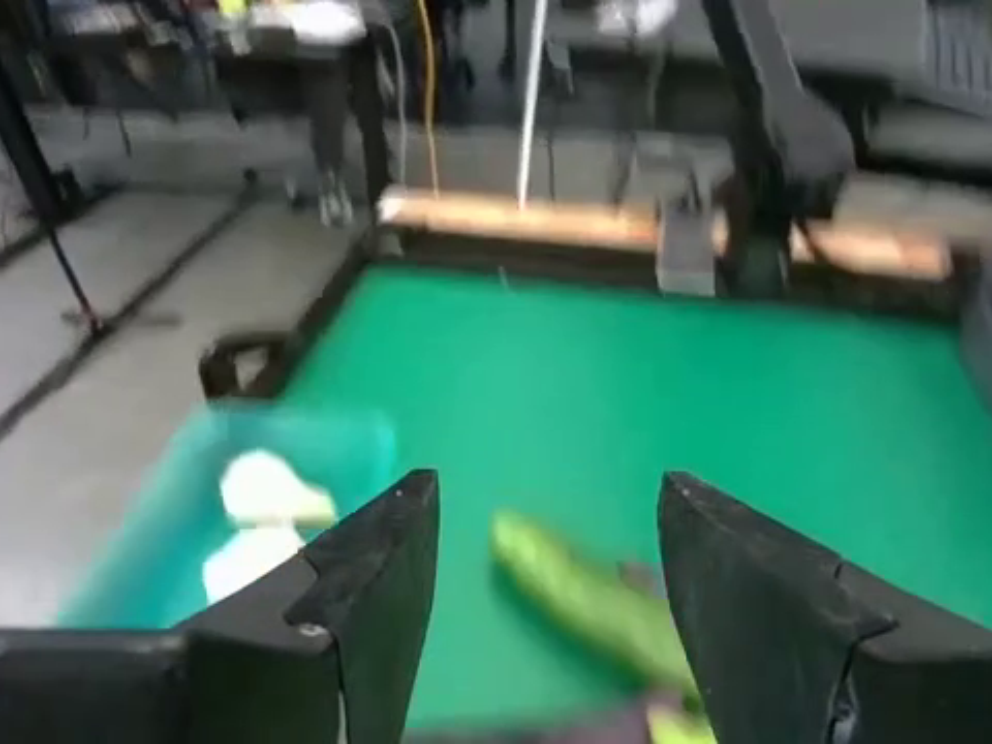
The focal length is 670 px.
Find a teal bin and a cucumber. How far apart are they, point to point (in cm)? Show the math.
Teal bin: pixel (141, 590), depth ≈ 35.3 cm
Cucumber: pixel (618, 618), depth ≈ 32.1 cm
Difference across the image ≈ 24.8 cm
Depth difference = 35.3 − 32.1 = 3.2 cm
Distance = √(difference across the image² + depth difference²) = √(24.8² + 3.2²) = 25.0 cm
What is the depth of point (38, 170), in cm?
222.7
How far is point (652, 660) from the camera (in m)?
0.309
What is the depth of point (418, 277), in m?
0.640
